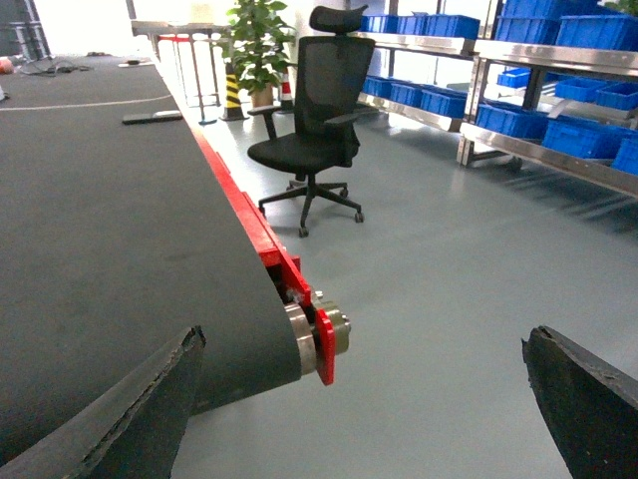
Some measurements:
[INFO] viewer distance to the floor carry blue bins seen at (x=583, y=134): 230.3 cm
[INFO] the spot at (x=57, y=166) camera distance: 86.6 cm
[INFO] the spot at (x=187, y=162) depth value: 89.0 cm
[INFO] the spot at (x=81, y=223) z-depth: 63.6 cm
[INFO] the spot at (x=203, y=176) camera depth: 81.9 cm
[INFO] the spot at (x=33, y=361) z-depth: 38.6 cm
